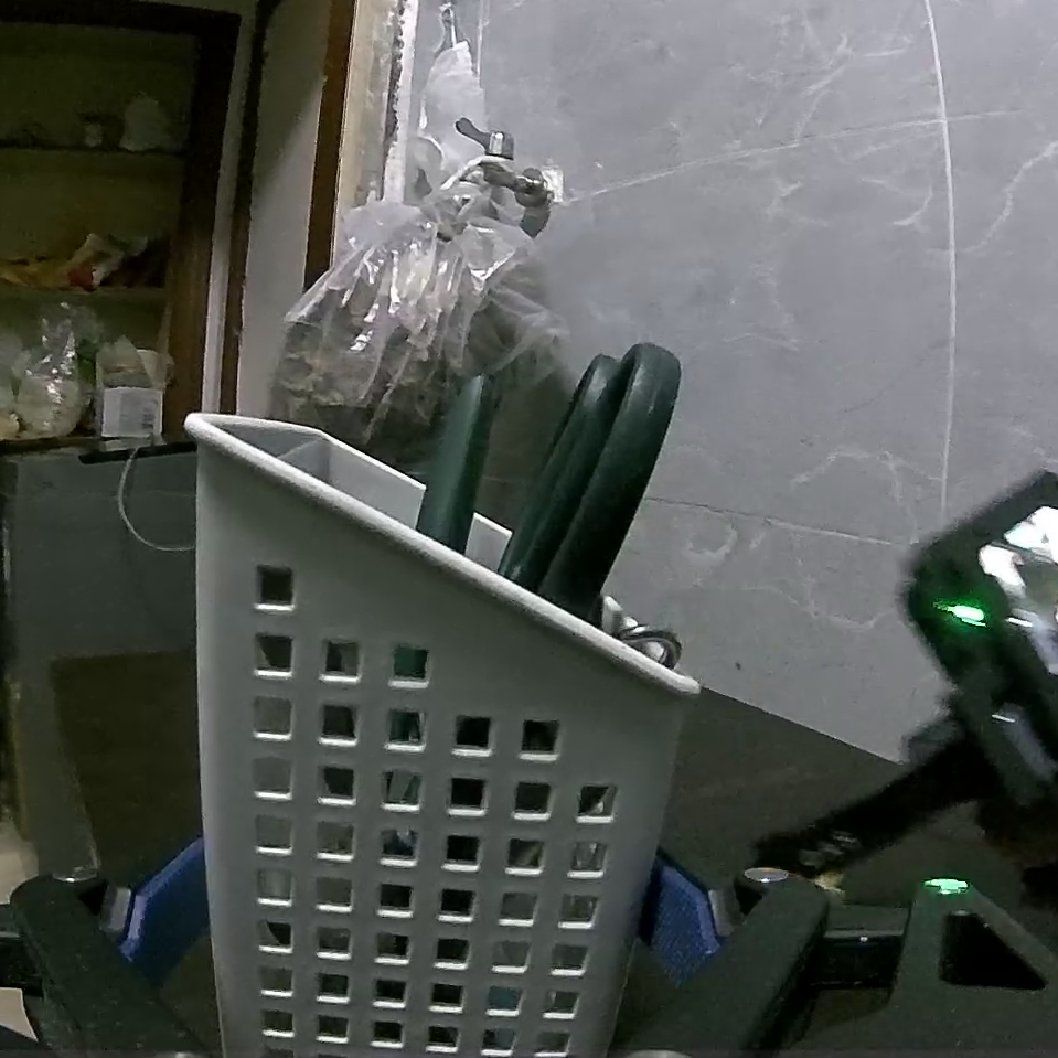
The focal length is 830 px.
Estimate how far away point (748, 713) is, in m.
0.590
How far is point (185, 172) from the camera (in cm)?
181.2
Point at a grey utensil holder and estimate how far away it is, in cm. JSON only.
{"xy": [433, 793], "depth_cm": 11.5}
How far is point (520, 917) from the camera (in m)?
0.126
